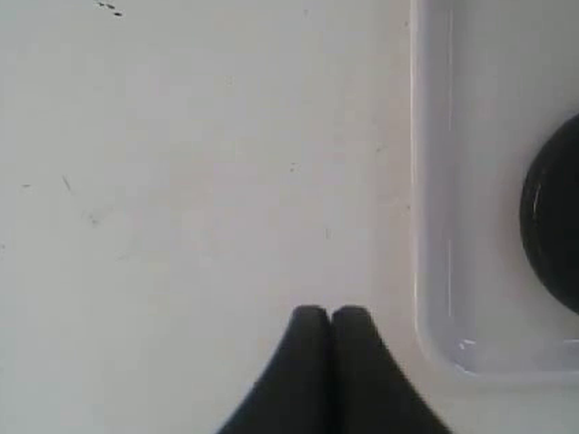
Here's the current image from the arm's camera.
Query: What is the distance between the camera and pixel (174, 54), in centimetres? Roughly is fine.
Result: Approximately 26 centimetres
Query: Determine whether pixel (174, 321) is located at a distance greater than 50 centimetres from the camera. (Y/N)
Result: N
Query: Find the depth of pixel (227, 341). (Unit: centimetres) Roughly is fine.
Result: Approximately 27 centimetres
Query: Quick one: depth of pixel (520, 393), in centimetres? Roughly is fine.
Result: Approximately 28 centimetres
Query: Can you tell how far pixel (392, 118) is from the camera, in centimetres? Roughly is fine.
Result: Approximately 27 centimetres
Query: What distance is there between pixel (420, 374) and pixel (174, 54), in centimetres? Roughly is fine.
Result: Approximately 16 centimetres
